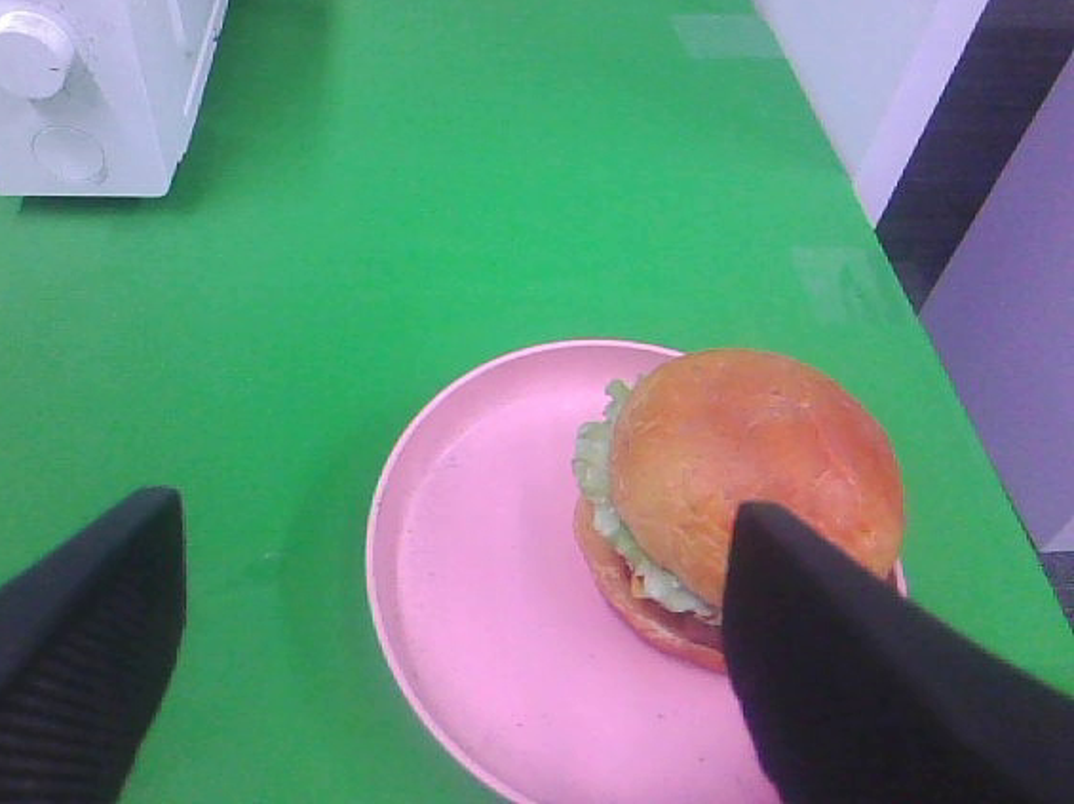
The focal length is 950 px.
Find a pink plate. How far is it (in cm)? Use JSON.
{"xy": [485, 597], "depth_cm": 36.6}
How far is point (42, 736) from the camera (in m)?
0.083
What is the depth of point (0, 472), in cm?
39.8
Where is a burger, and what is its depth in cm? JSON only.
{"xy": [736, 487], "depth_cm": 30.3}
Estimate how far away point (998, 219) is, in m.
1.157
